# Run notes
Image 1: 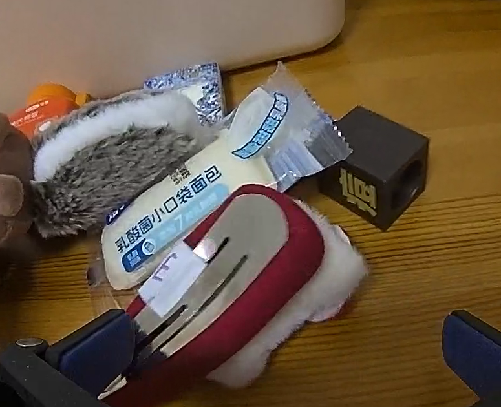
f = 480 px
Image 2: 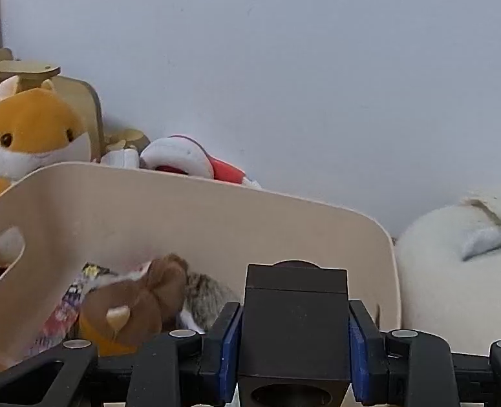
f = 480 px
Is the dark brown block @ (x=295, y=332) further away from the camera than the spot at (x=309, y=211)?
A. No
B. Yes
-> A. No
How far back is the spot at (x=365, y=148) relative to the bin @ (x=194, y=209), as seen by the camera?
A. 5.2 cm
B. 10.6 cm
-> B. 10.6 cm
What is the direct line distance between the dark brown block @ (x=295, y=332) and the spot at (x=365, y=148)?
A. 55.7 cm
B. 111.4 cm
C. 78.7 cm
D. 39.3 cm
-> D. 39.3 cm
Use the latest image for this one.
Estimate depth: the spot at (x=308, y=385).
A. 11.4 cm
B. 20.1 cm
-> A. 11.4 cm
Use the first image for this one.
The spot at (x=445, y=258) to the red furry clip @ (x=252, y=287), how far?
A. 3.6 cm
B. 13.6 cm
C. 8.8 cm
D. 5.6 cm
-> C. 8.8 cm
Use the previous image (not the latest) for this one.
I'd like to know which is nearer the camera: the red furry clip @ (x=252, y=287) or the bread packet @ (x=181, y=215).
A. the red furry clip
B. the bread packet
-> A. the red furry clip
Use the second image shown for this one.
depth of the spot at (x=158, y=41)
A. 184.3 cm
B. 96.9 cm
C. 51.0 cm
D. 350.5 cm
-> C. 51.0 cm
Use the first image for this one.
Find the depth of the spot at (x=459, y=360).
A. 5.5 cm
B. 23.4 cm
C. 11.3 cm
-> C. 11.3 cm
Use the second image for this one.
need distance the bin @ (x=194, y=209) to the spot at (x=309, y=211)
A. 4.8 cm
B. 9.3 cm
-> B. 9.3 cm
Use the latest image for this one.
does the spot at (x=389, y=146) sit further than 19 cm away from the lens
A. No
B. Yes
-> B. Yes
